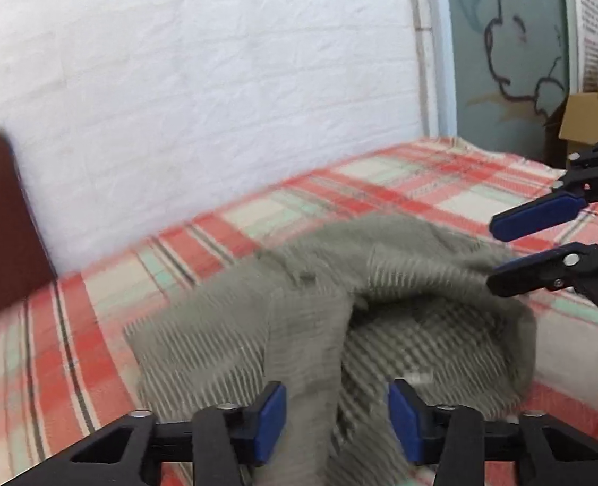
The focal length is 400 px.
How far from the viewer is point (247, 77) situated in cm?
61.1

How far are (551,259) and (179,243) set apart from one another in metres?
0.442

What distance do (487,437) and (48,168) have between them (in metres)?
0.583

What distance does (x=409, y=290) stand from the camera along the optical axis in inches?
8.80

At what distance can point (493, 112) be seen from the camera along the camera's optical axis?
38.04 inches

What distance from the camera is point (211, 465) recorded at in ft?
0.236

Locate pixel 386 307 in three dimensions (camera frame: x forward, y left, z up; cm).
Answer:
(22.8, -5.1, -3.8)

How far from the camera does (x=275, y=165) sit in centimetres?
68.9

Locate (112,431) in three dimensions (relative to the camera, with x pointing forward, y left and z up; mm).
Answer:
(83, 48, -44)

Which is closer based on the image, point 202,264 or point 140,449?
point 140,449

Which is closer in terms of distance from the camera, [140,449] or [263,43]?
[140,449]

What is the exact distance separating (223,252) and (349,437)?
1.068 feet

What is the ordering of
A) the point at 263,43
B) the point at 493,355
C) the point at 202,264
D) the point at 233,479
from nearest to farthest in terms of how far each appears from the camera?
the point at 233,479, the point at 493,355, the point at 202,264, the point at 263,43

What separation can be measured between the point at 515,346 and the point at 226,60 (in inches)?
22.51

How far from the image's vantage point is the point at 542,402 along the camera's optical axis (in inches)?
7.82

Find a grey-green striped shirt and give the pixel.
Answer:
[302,301]

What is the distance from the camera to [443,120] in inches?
33.89

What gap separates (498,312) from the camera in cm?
20.8
